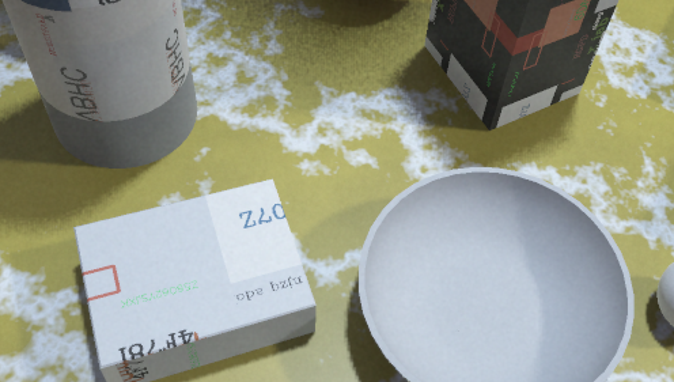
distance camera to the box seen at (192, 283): 15.0 inches
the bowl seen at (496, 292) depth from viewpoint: 16.2 inches
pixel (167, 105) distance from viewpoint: 16.8 inches
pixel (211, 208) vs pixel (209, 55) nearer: pixel (211, 208)
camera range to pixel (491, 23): 16.8 inches
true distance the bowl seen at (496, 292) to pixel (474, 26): 5.6 inches
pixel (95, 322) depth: 14.5 inches
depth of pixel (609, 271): 15.5 inches
